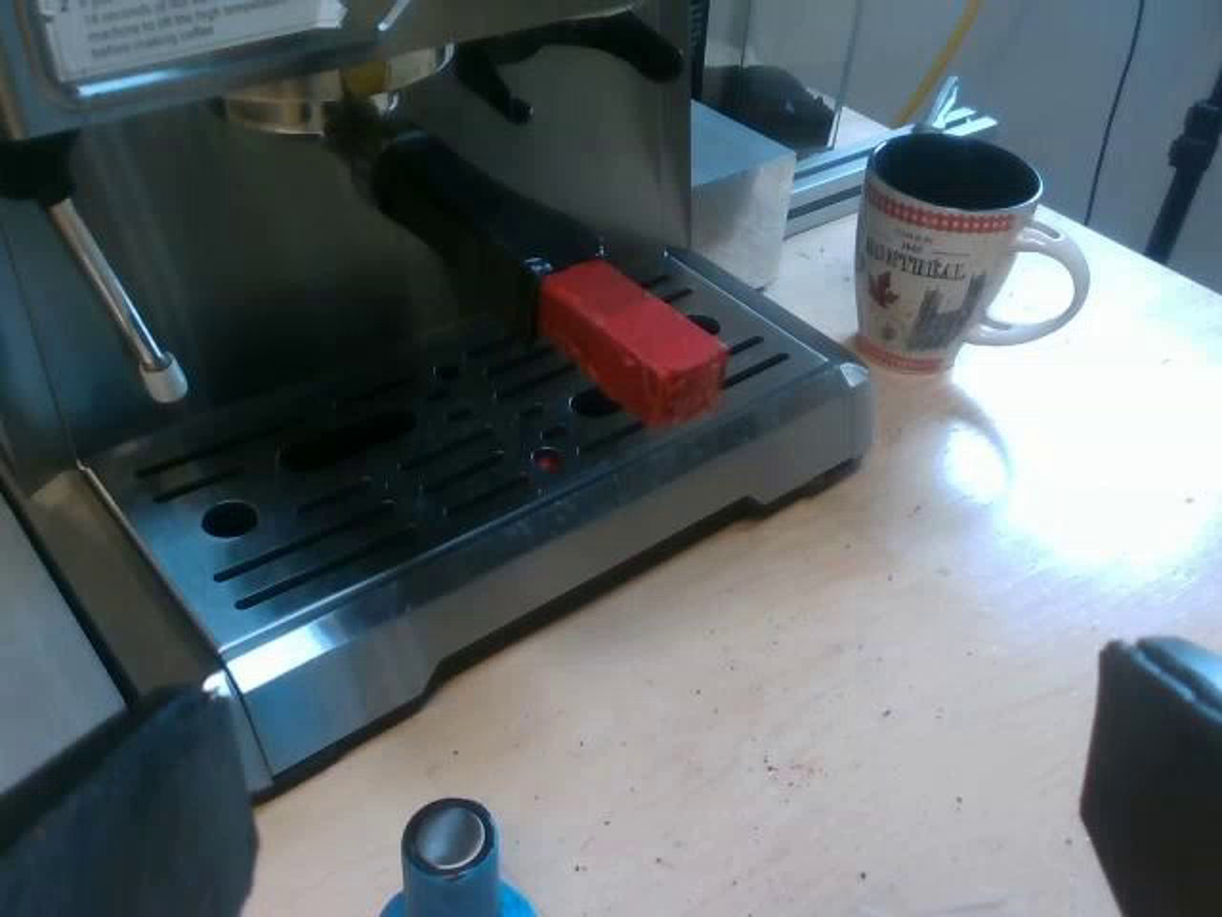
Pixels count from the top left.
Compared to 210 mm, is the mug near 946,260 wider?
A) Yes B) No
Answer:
B)
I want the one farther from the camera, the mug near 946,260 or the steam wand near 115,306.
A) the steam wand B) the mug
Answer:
B)
